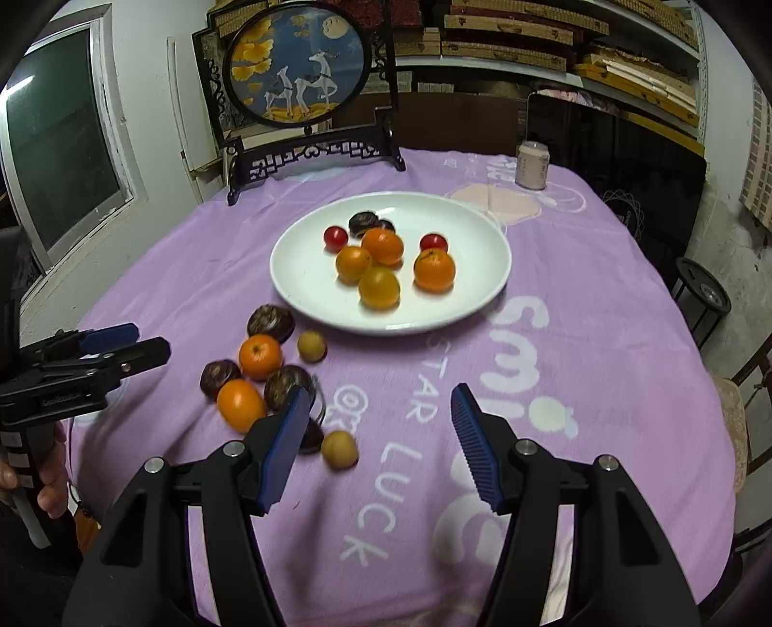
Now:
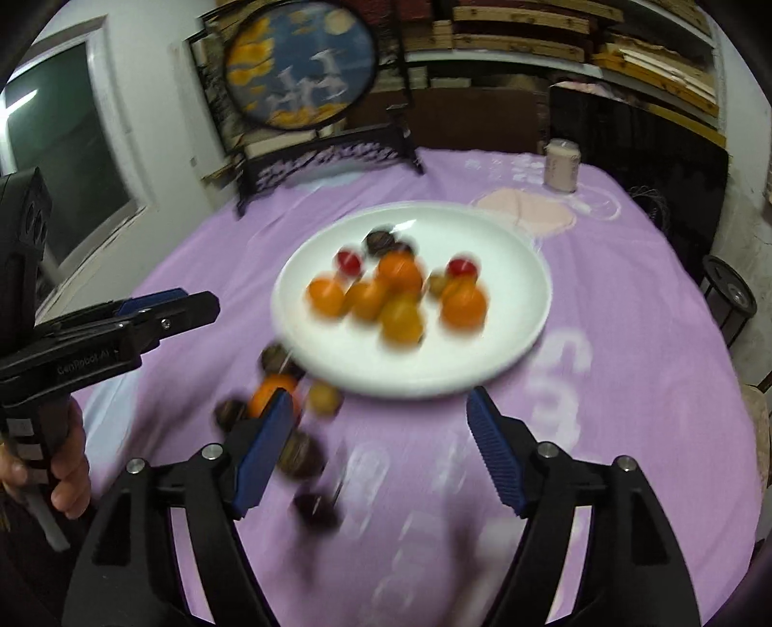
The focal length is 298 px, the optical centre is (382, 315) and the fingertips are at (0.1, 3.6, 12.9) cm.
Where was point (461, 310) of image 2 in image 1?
[433, 274]
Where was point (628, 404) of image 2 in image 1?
[584, 358]
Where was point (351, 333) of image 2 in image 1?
[337, 292]
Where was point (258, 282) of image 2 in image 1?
[254, 255]
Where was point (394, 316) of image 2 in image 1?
[375, 279]
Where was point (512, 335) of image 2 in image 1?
[476, 292]
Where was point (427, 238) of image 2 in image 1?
[405, 220]
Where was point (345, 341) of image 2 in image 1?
[331, 299]
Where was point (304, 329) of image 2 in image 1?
[296, 288]
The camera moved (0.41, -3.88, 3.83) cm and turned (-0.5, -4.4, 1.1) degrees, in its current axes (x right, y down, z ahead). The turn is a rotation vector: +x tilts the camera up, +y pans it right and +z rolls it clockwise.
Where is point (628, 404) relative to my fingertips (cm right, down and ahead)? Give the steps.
In image 1: (584, 358)
Lens distortion: too large to triangulate
Depth ≈ 16.4 cm
Right of the camera ≈ 19.2 cm
Down from the camera ≈ 6.9 cm
Offset = (right, down, depth) − fingertips = (19.2, 6.9, 16.4) − (0.1, 3.6, 12.9) = (19.1, 3.3, 3.5) cm
Between the fingers? no
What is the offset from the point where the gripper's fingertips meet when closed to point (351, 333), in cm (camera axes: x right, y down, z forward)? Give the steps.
In image 1: (337, 292)
Lens distortion: small
With the camera's turn undone = (337, 292) rotated by (0.5, 4.4, -1.1) degrees = (360, 290)
Disparity in y = 290 − 333 = -43 px
Pixels from centre = 290 − 315 = -25 px
Depth = (focal length × move down − pixels from centre × move ahead) / disparity = (298 × (-3.88) − (-25) × 3.83) / (-43) = (-1156.24 − (-95.75)) / (-43) = -1060.49 / (-43) = 24.7 cm
Right of the camera = (x − centre x) × depth / focal length = (351 − 382) × 24.7 / 298 = -2.6 cm
Down from the camera = (y − centre y) × depth / focal length = (333 − 315) × 24.7 / 298 = 1.5 cm
Offset = (right, down, depth) − fingertips = (-2.6, 1.5, 24.7) − (0.1, 3.6, 12.9) = (-2.7, -2.1, 11.8) cm
Between the fingers? no
